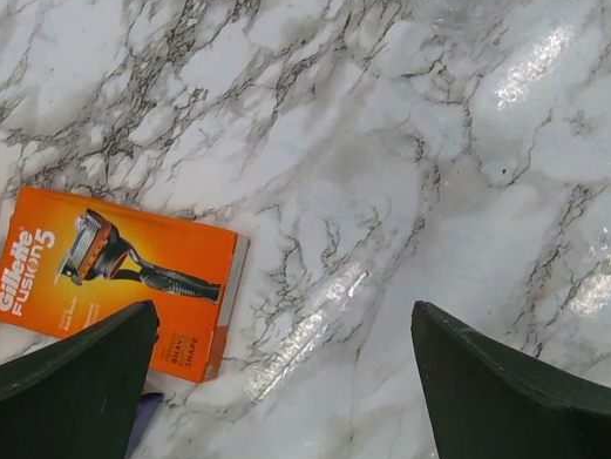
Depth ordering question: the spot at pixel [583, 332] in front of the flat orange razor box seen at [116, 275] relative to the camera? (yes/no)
yes

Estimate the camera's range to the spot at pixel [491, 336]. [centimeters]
27.2

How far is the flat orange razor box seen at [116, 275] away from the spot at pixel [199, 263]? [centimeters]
6.2

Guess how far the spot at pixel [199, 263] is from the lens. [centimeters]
29.8

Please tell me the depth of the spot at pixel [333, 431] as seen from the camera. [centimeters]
28.4

